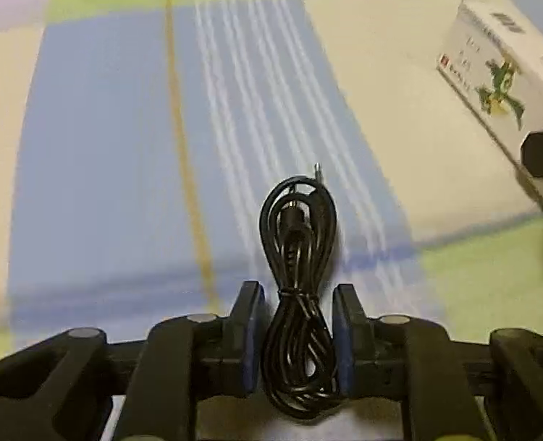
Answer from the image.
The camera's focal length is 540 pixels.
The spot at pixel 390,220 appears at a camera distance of 19.9 cm.
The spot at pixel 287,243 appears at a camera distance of 17.6 cm.
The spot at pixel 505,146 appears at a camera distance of 22.0 cm.
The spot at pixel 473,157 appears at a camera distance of 22.3 cm.
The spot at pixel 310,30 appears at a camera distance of 27.1 cm.
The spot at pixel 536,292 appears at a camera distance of 18.2 cm.
